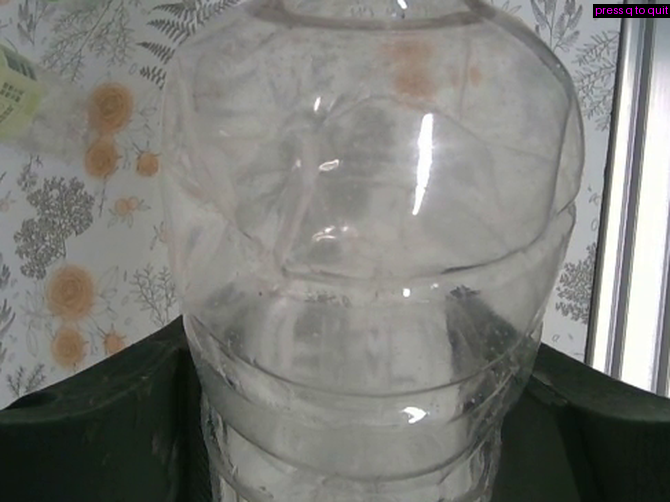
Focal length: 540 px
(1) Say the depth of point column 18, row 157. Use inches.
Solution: Roughly 17 inches from the viewpoint.
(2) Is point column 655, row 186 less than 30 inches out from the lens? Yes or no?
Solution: yes
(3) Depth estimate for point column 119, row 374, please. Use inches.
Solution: Point column 119, row 374 sits about 3 inches away.
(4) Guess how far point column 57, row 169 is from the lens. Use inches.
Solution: The camera is 17 inches from point column 57, row 169.
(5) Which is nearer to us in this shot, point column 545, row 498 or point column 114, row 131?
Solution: Point column 545, row 498 is closest.
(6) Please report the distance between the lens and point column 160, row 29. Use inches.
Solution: 16 inches or so.
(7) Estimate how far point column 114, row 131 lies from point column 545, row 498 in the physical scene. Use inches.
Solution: Approximately 16 inches.
